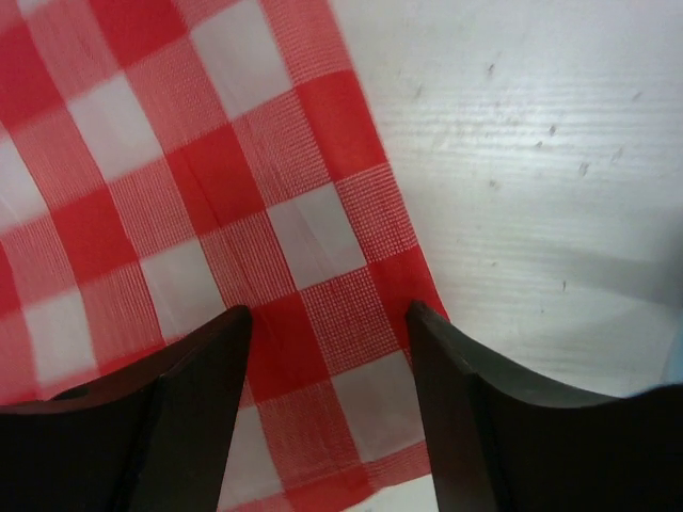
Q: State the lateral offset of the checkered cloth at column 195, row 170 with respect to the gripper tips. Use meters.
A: 0.047 m to the left
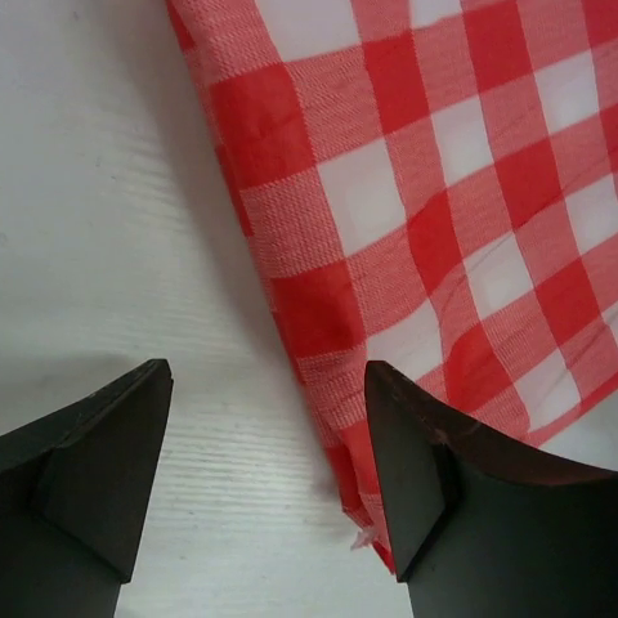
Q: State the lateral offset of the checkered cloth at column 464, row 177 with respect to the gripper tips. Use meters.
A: 0.074 m to the right
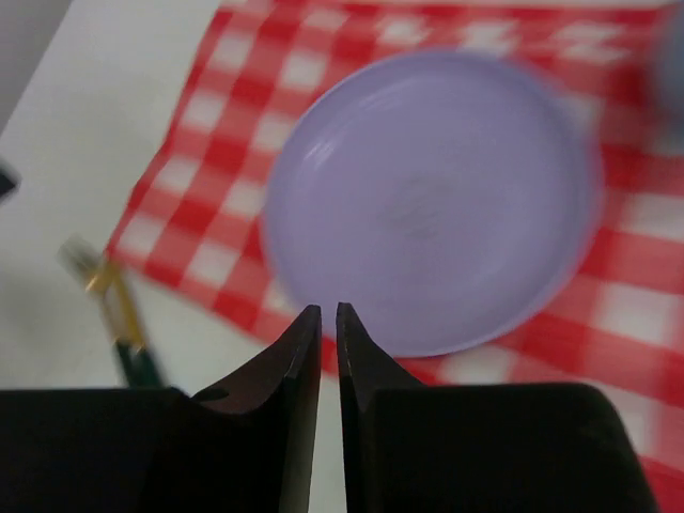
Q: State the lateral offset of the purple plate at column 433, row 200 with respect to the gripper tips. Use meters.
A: 0.062 m to the right
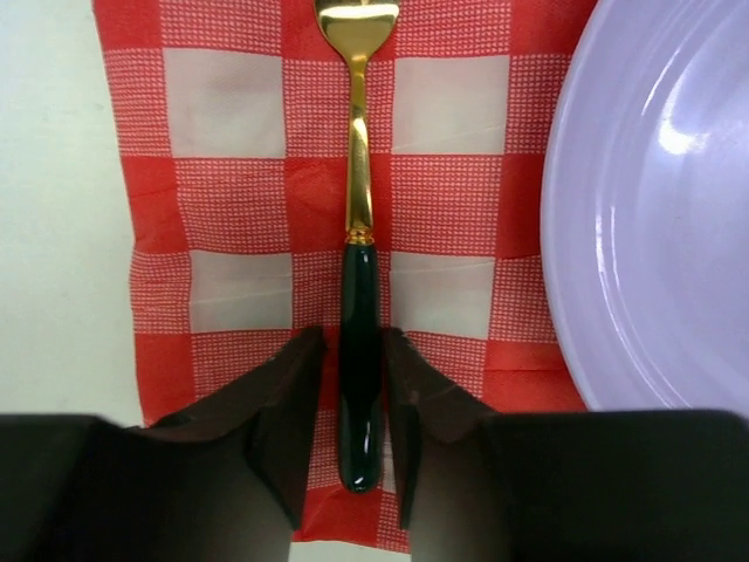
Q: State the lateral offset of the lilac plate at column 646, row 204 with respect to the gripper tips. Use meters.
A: 0.080 m to the right
